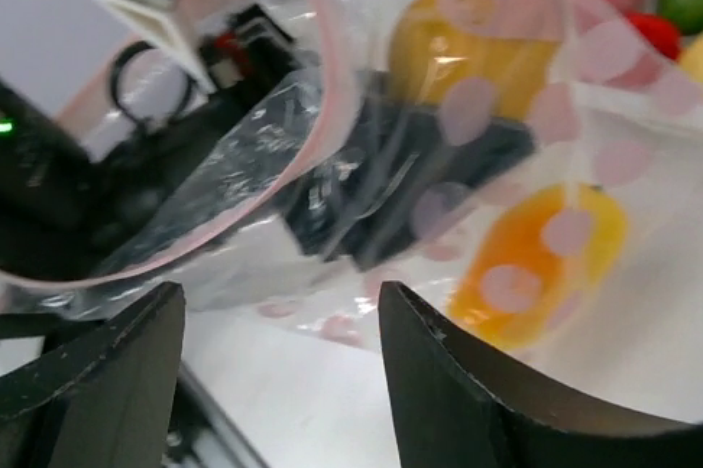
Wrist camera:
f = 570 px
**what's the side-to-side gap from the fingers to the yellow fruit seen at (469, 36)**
About 7.0 cm right.

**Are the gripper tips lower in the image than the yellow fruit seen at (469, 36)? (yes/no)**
Yes.

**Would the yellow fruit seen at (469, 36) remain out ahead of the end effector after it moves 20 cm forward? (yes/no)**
no

